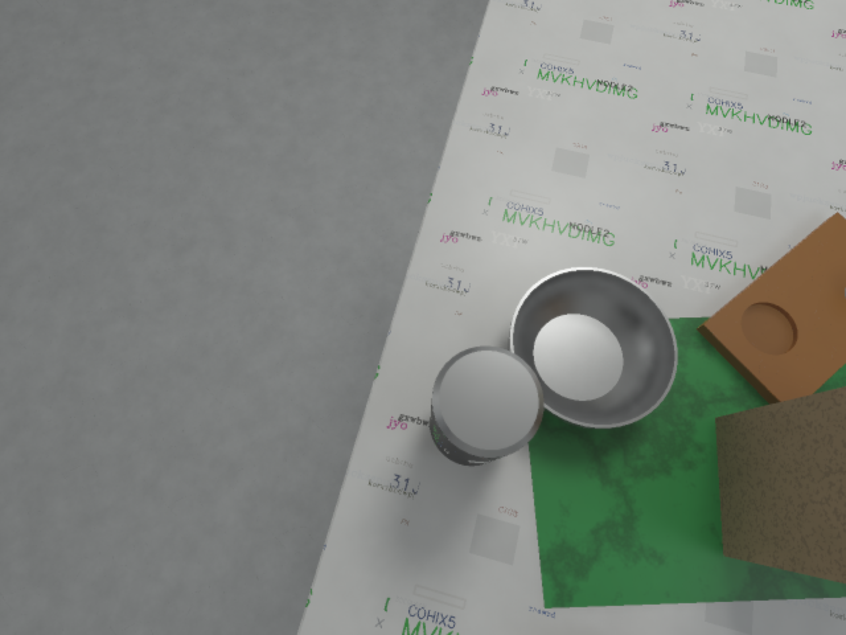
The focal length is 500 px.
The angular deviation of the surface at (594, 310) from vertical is 57 deg.
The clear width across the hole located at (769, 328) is 4.7 centimetres.
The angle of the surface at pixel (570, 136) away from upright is 90 deg.
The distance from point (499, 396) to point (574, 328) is 16.6 centimetres.
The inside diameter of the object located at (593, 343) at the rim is 12.4 centimetres.
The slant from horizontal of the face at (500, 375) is 0 deg.
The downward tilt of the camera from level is 71 deg.
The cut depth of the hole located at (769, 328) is 0.6 centimetres.
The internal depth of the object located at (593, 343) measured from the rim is 3.9 centimetres.
